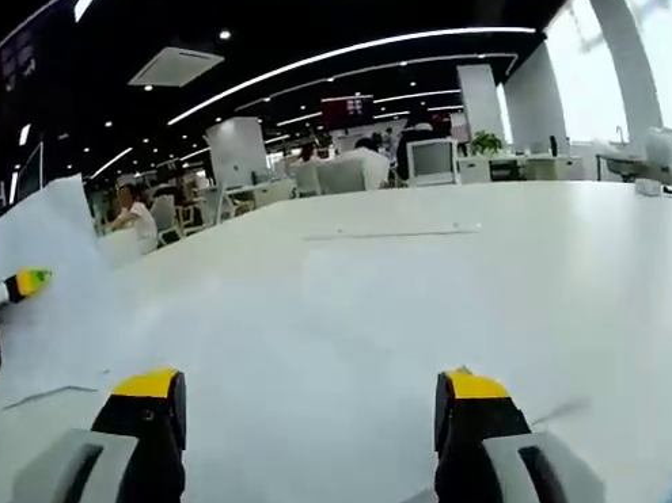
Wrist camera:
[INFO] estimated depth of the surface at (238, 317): 0.257 metres
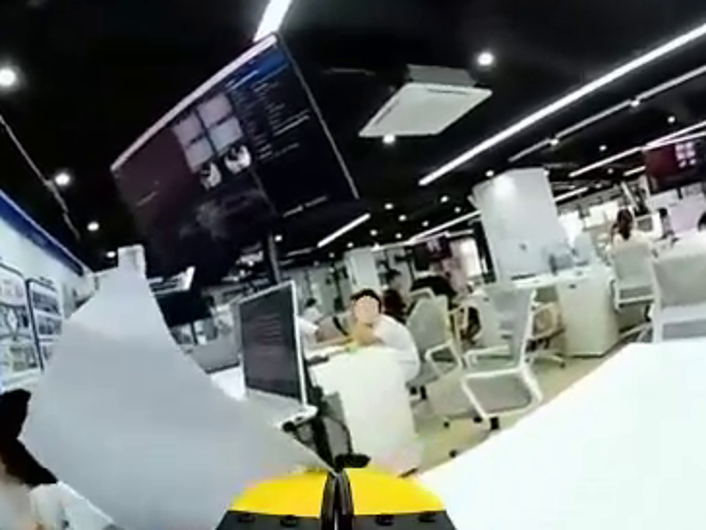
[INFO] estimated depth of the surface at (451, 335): 2.963 metres
